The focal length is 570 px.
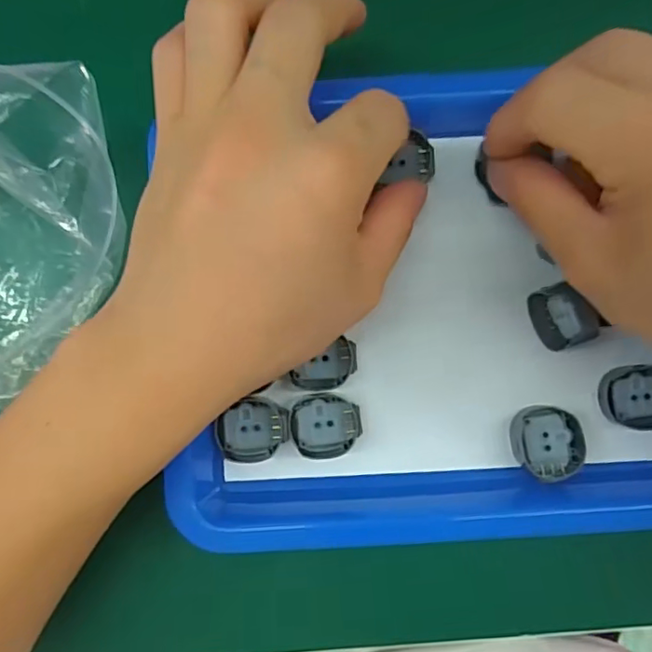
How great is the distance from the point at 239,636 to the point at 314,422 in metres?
0.140

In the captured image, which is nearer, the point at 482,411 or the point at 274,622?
the point at 482,411

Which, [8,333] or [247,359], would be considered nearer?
[247,359]

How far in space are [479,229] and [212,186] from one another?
12.0cm

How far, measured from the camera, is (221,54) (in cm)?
16.4

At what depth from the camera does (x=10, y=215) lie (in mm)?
240

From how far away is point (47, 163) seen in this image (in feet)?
0.709

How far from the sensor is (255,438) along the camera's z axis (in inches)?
8.93

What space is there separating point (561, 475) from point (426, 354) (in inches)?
2.78

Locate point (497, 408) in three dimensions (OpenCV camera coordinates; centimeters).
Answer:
(7.1, 3.4, 23.5)

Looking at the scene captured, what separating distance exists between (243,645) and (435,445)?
0.152 m

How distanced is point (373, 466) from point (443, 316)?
0.225 ft

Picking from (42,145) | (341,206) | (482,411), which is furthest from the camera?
(482,411)

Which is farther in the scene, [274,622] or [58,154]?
[274,622]

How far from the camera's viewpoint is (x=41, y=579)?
0.183 metres

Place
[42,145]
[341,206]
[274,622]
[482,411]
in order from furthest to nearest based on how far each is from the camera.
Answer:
[274,622], [482,411], [42,145], [341,206]

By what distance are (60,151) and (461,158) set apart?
155 millimetres

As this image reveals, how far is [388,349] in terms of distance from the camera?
0.776ft

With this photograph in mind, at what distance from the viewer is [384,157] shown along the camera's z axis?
0.174 metres

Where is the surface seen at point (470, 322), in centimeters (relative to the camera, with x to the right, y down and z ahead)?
(6.0, -0.1, 23.6)

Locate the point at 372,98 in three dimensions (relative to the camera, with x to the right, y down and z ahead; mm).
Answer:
(14, -72, 178)

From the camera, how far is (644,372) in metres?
0.227

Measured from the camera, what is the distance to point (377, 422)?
0.236 m
